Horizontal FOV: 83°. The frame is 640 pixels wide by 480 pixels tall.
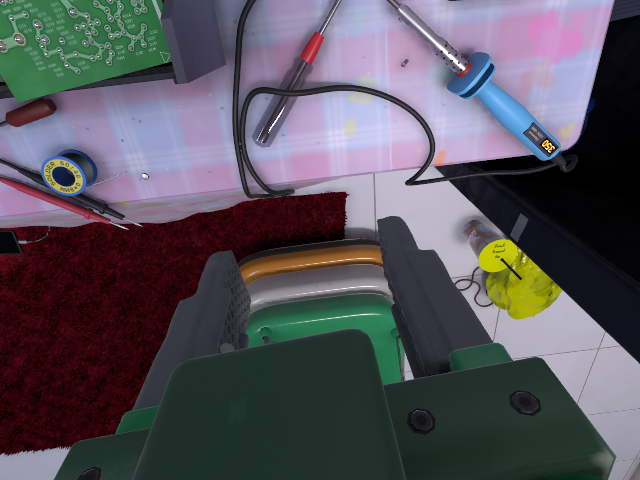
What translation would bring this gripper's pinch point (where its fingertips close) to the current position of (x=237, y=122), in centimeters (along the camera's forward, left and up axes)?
(16.4, 6.9, 11.3)

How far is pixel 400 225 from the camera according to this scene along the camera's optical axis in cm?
14.0

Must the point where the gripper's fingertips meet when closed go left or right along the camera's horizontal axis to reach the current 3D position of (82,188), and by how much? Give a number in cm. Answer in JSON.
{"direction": "left", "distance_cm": 20.7}

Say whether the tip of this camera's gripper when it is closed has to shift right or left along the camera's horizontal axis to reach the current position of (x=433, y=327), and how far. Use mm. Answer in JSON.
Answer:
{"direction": "right", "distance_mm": 33}

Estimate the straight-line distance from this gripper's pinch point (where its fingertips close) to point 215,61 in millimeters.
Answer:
185

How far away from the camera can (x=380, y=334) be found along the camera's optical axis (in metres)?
0.822

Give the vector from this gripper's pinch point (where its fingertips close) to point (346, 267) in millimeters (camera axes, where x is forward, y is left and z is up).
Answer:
(734, -69, -58)

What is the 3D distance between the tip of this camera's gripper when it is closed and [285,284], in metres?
0.710

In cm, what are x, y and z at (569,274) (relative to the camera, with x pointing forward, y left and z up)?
(47.0, -32.2, -4.5)

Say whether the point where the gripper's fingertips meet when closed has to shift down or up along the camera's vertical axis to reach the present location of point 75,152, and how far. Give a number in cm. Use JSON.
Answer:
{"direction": "up", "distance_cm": 8.8}

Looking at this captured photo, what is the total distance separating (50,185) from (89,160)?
0.126 feet

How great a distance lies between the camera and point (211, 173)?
0.348 m

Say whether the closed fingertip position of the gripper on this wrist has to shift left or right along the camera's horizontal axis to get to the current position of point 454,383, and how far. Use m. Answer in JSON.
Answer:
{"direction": "right", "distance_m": 0.029}

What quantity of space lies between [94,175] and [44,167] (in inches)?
1.48

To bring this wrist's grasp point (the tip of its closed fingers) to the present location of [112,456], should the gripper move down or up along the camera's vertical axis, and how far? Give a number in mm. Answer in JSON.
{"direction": "down", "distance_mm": 32}

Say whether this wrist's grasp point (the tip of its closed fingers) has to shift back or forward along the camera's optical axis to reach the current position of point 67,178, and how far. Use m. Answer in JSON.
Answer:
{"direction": "forward", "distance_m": 0.175}

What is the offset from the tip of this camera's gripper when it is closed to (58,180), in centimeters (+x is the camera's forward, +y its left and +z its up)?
(16.5, 22.7, 6.2)

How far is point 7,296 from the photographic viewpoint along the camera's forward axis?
104.7cm

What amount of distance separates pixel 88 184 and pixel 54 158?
1.50 inches

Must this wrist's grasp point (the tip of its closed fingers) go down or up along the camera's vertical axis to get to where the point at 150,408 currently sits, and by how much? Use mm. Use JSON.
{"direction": "down", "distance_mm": 31}
